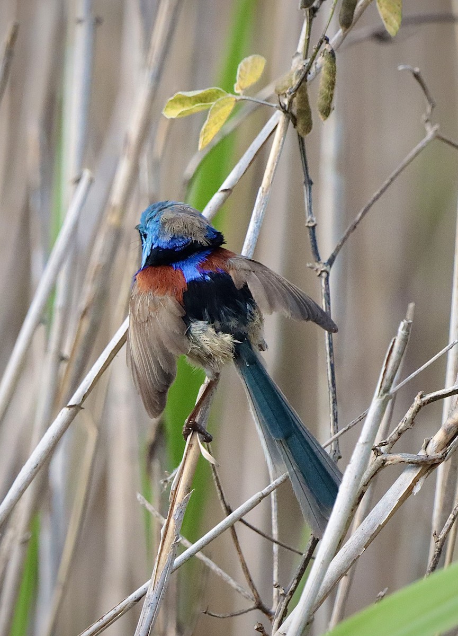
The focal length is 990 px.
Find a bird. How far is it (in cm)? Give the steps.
Location: (218, 336)
Endpoints: (145, 211), (328, 519)
Size in pixels = √((328 − 145)² + (519 − 211)²) = 358 px
Physical size ≈ 11.8 cm
Depth = focal length × physical size ÷ size in pixels = 990 × 11.8 ÷ 358 = 32.6 cm
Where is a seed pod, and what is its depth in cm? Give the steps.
Location: (326, 83)
Endpoints: (323, 121), (330, 46)
Size in pixels = √((330 − 323)² + (121 − 46)²) = 75 px
Physical size ≈ 2.2 cm
Depth = focal length × physical size ÷ size in pixels = 990 × 2.2 ÷ 75 = 29.0 cm
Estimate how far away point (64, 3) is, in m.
0.435
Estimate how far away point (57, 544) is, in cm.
39.9
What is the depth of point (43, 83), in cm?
42.9
